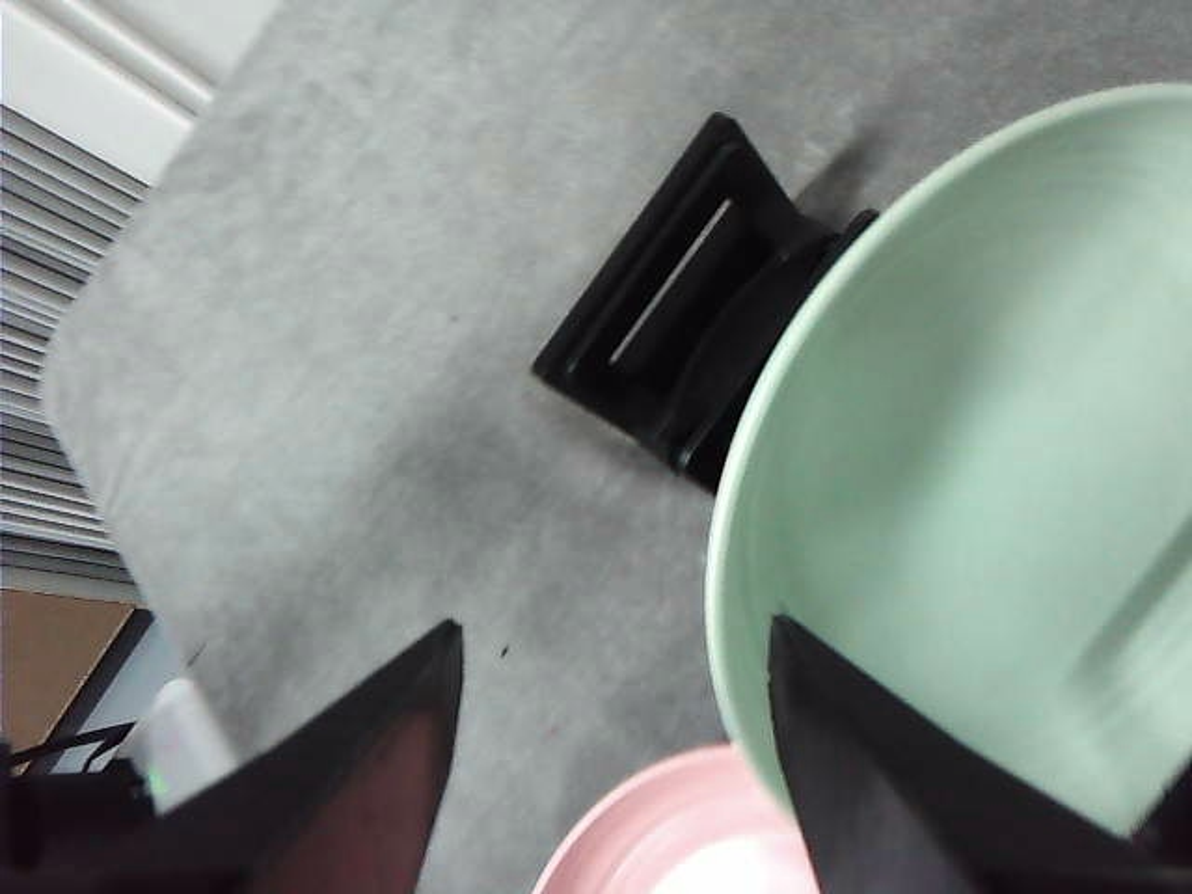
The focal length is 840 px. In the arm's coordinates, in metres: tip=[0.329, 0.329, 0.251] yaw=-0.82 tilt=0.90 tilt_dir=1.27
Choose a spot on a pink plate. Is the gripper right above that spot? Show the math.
Pink plate: pixel (673, 839)
Going straight down, the gripper lands at: (928, 725)
Offset right in the image ~ -0.089 m
Offset up in the image ~ -0.038 m
Image right, in the arm's axes = (cos(yaw), sin(yaw)) = (cos(-0.82), sin(-0.82)) = (0.682, -0.731)
Image up, in the arm's axes = (-sin(yaw), cos(yaw)) = (0.731, 0.682)
Move = offset right * image right + offset up * image up = -0.089 * (0.682, -0.731) + (-0.038) * (0.731, 0.682) = (-0.088, 0.039) m
Goal = tip + move = (0.329, 0.329) + (-0.088, 0.039) = (0.241, 0.368) m
Distance to move = sqrt((-0.088)**2 + 0.039**2) = 0.096 m
Lined up (within 0.02 m)? 0.096 >= 0.02, so no
